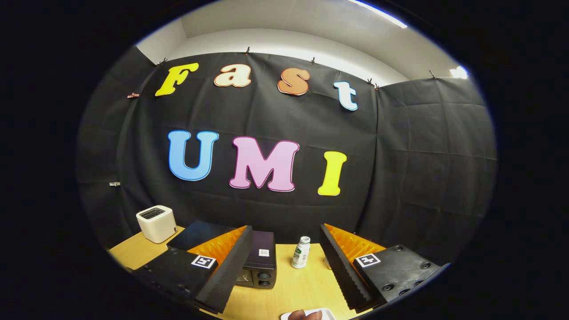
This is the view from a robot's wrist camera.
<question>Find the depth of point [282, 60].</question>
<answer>30.7 in</answer>
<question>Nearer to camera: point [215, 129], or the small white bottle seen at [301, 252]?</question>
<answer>the small white bottle seen at [301, 252]</answer>
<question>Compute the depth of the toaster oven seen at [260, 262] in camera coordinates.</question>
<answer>12.3 in</answer>
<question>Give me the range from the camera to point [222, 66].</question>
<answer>27.5 in</answer>
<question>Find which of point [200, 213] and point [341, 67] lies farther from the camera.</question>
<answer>point [341, 67]</answer>
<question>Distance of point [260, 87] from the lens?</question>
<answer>29.8 in</answer>
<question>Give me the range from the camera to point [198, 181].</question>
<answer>27.5 in</answer>
